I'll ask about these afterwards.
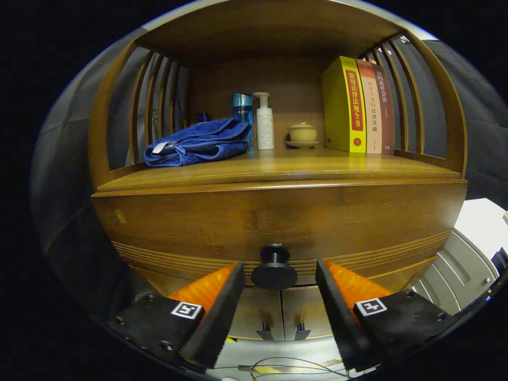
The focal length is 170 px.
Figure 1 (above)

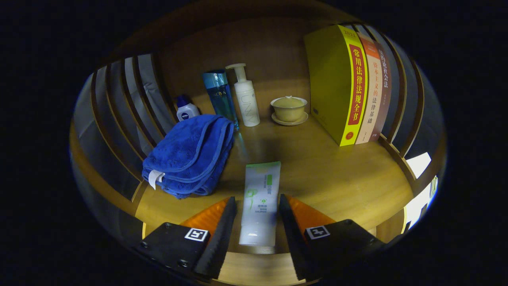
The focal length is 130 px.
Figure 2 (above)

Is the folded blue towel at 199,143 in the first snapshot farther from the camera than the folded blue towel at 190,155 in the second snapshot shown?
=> Yes
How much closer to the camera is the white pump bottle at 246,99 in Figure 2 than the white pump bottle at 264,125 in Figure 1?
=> 165 mm
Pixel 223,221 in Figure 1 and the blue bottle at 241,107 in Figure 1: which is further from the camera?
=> The blue bottle at 241,107 in Figure 1
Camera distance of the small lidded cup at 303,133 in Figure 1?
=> 430 mm
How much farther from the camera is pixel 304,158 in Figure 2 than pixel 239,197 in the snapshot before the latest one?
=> 83 mm
